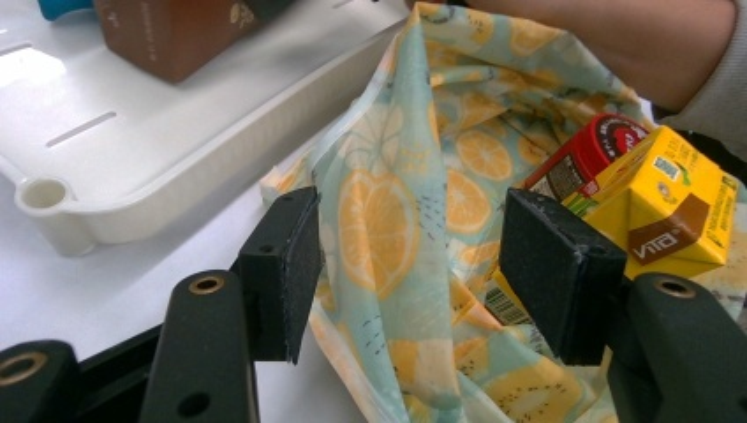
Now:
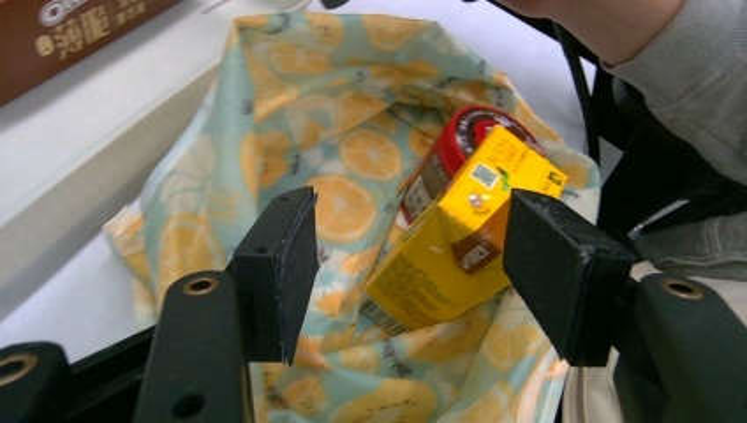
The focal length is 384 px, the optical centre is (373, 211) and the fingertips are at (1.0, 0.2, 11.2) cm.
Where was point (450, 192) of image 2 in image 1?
[638, 178]
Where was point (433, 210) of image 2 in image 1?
[620, 193]
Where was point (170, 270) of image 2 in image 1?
[357, 216]
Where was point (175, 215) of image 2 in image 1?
[357, 169]
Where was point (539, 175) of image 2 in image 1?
[714, 177]
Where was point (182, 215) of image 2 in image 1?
[362, 170]
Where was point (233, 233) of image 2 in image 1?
[425, 184]
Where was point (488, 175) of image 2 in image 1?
[670, 168]
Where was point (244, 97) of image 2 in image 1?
[425, 69]
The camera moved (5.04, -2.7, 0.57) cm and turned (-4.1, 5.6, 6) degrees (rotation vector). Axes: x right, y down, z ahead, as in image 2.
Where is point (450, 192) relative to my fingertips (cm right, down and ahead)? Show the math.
In image 1: (638, 178)
Lens distortion: small
Without the rotation = (638, 178) rotated by (4.1, -5.6, -6) degrees = (583, 128)
Shift in x = 583 - 450 = 133 px
Pixels from centre = 583 - 373 = 210 px
Depth = (focal length · move right - pixels from centre · move ahead) / shift = (384 · 5.04 - 210 · 0.57) / 133 = (1935.36 - 119.7) / 133 = 1815.66 / 133 = 13.7 cm
Right of the camera = (x - centre x) · depth / focal length = (450 - 373) · 13.7 / 384 = 2.7 cm
Down from the camera = (y - centre y) · depth / focal length = (192 - 211) · 13.7 / 384 = -0.7 cm
From the fingertips = (right, down, depth) - fingertips = (2.7, -0.7, 13.7) - (1.0, 0.2, 11.2) = (1.7, -0.9, 2.5) cm
Between the fingers? no
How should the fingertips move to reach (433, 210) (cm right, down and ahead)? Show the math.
In image 1: (620, 193)
Lens distortion: small
Without the rotation = (620, 193) rotated by (4.1, -5.6, -6) degrees = (567, 144)
Shift in x = 567 - 433 = 134 px
Pixels from centre = 567 - 373 = 194 px
Depth = (focal length · move right - pixels from centre · move ahead) / shift = (384 · 5.04 - 194 · 0.57) / 134 = (1935.36 - 110.58) / 134 = 1824.78 / 134 = 13.6 cm
Right of the camera = (x - centre x) · depth / focal length = (433 - 373) · 13.6 / 384 = 2.1 cm
Down from the camera = (y - centre y) · depth / focal length = (210 - 211) · 13.6 / 384 = 0.0 cm
From the fingertips = (right, down, depth) - fingertips = (2.1, 0.0, 13.6) - (1.0, 0.2, 11.2) = (1.1, -0.2, 2.4) cm
Between the fingers? no
